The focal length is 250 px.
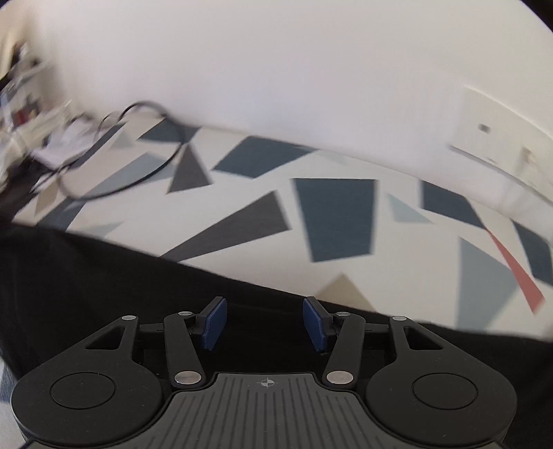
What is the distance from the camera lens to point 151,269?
200 millimetres

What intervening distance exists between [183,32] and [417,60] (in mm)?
355

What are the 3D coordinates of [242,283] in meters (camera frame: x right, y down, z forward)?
(-0.016, 0.033, 0.196)

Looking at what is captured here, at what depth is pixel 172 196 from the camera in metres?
0.28

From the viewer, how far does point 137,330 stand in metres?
0.08

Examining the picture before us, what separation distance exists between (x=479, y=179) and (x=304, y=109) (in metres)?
0.28

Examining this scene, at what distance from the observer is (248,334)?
0.16 meters

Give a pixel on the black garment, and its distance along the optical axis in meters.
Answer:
[104, 283], 0.191 meters

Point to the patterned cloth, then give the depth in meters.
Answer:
[335, 214], 0.262 meters

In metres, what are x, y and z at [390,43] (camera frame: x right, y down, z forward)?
(0.159, -0.247, 0.223)

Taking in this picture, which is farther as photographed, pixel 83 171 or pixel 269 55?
pixel 83 171

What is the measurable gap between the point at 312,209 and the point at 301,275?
0.281ft

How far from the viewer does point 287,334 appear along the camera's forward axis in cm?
16.0

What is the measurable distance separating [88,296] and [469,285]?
35.7 centimetres

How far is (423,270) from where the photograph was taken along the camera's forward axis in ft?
0.69

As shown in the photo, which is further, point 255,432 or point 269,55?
point 269,55

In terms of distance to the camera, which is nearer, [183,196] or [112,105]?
[183,196]

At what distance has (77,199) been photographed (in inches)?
11.28

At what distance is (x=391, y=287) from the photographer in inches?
7.87
